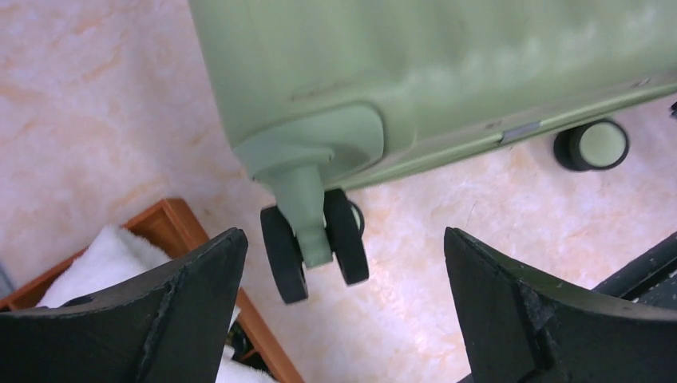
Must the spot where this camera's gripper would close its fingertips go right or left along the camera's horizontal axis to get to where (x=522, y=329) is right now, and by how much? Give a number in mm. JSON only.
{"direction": "right", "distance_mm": 44}

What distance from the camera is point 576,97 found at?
19.0cm

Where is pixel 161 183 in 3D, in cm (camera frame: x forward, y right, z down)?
(38.1, -20.3, -0.9)

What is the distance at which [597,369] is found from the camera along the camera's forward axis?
0.061m

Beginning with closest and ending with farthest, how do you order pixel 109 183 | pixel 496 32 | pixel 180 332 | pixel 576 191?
pixel 180 332, pixel 496 32, pixel 109 183, pixel 576 191

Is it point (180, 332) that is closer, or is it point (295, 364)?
point (180, 332)

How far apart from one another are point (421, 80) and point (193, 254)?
0.118 metres

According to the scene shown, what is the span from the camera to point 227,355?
0.951ft

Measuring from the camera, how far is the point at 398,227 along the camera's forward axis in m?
0.395

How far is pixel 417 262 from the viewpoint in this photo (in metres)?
0.395

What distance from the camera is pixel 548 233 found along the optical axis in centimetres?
40.5

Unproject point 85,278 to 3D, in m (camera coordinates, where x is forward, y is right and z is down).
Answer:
(0.294, -0.223, 0.075)

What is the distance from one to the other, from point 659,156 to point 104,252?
0.616 meters

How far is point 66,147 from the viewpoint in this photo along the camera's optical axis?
0.376 metres

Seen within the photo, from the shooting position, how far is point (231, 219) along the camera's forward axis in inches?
15.13

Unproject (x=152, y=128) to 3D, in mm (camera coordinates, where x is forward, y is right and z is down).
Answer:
(382, -215, -70)

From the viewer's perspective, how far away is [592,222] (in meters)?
0.409

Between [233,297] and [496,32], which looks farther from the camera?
[496,32]

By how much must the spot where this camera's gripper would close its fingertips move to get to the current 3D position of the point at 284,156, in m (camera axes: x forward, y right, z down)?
(0.005, -0.027, -0.035)

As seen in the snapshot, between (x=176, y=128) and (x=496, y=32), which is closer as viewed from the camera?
(x=496, y=32)

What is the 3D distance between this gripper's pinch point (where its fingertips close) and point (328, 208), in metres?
0.039

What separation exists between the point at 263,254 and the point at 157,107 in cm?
20.3

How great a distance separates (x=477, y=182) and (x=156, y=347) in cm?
38.3

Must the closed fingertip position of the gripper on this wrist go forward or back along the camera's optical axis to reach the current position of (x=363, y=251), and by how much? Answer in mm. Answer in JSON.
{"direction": "forward", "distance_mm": 36}

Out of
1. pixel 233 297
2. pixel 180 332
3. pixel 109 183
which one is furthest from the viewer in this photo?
pixel 109 183

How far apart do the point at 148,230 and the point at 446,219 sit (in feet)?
1.092

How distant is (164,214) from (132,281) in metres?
0.309
